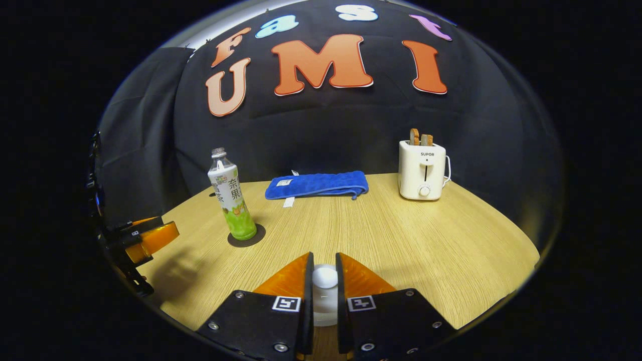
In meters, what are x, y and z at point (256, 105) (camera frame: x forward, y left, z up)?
(0.559, 0.276, 0.384)

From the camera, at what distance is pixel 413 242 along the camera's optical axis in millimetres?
253

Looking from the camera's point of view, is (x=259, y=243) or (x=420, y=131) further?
(x=420, y=131)

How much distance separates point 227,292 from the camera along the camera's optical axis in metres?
0.16

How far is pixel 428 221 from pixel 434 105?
0.56 m

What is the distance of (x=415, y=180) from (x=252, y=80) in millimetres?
748

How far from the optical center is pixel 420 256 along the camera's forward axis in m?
0.21

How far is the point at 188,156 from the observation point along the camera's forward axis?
69.7cm

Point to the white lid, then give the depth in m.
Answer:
[324,277], 0.108 m

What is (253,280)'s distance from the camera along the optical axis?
0.20 meters

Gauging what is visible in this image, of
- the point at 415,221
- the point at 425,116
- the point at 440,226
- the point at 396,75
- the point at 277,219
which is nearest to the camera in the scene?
the point at 440,226

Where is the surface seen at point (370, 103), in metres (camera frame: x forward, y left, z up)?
(0.530, -0.191, 0.361)

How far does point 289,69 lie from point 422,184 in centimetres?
67.4

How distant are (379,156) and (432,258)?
1.711ft

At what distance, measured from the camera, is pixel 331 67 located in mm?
468

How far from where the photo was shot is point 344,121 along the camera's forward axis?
58.2 centimetres

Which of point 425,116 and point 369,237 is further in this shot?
point 425,116

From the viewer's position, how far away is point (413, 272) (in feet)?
0.60
